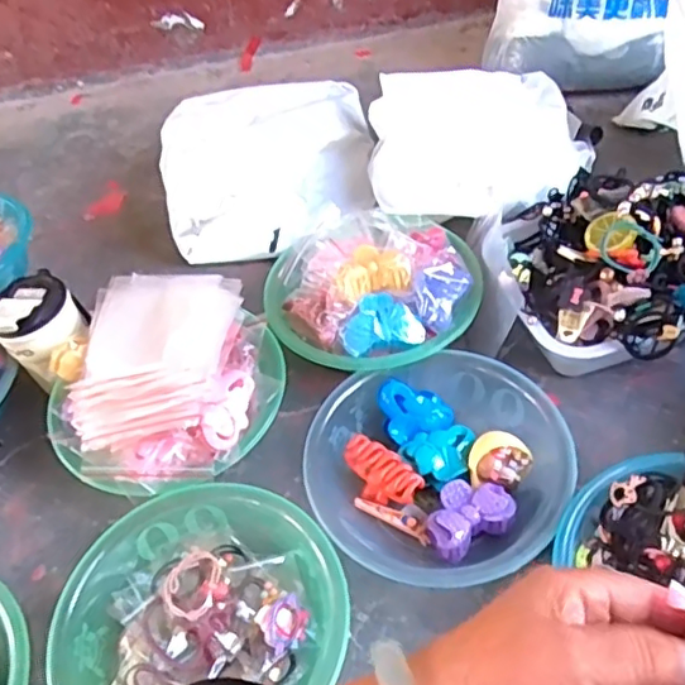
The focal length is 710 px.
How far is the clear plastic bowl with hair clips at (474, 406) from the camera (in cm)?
67.1
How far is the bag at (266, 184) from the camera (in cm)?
98.2
